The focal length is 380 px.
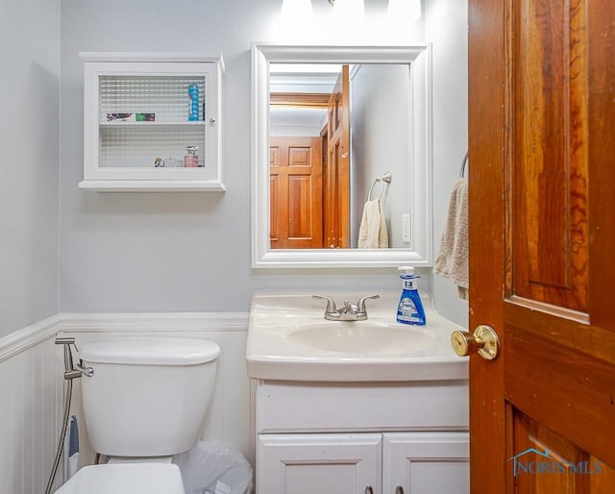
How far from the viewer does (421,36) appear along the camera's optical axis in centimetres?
146

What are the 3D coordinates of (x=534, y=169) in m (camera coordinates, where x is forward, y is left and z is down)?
(0.55, -0.32, -0.11)

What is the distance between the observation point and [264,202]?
141 cm

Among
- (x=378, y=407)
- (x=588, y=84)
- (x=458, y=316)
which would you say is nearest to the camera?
(x=588, y=84)

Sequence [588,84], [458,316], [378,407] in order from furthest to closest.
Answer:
[458,316], [378,407], [588,84]

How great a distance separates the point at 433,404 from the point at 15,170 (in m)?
1.35

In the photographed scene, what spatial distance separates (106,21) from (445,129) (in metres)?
1.28

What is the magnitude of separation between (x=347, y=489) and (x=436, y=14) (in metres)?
1.51

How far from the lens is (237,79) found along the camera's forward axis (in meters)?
1.42

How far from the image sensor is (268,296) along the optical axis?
141cm

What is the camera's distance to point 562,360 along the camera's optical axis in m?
0.49

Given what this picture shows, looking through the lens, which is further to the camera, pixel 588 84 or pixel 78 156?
pixel 78 156

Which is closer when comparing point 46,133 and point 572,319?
point 572,319

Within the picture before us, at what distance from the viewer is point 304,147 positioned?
55.6 inches

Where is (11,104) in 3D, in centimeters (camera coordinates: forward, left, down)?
(112, 87, -42)

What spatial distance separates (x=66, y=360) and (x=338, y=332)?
0.88m

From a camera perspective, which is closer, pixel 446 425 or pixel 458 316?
pixel 446 425

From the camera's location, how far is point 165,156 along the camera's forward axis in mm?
1392

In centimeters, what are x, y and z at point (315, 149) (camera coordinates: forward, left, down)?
(141, -3, -36)

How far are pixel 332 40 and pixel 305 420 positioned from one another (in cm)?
129

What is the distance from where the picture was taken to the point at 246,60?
1.42 meters

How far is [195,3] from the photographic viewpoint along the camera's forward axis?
55.7 inches

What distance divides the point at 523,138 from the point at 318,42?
1054 millimetres
